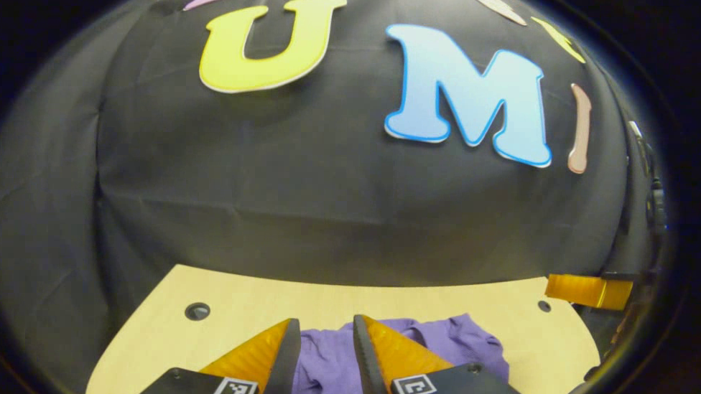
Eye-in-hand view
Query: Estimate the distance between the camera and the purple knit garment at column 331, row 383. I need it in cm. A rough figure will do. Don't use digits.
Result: Twenty-three centimetres
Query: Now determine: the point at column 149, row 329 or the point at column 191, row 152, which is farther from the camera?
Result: The point at column 191, row 152
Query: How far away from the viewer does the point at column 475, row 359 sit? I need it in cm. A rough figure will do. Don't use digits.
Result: Twenty-six centimetres
